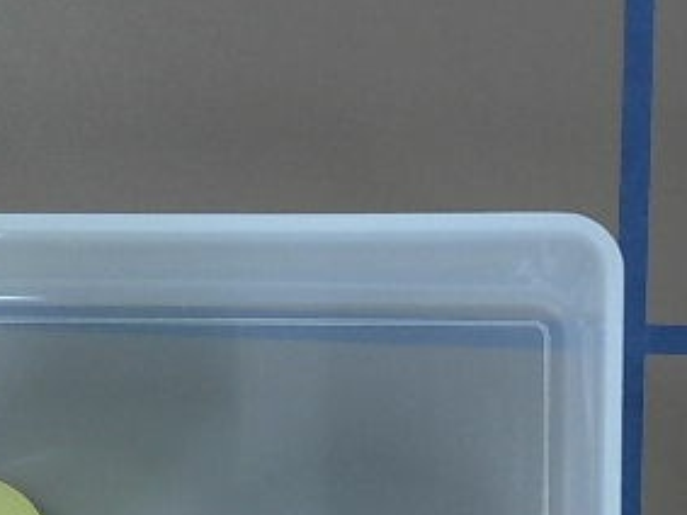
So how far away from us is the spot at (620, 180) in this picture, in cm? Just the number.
37.6

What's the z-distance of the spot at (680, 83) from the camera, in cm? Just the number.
37.9

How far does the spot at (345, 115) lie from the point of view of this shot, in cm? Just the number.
39.4

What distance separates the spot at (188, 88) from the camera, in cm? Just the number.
40.3

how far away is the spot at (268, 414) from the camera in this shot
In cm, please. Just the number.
37.9

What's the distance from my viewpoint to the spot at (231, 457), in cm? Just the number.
37.9

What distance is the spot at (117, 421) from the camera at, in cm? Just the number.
38.6

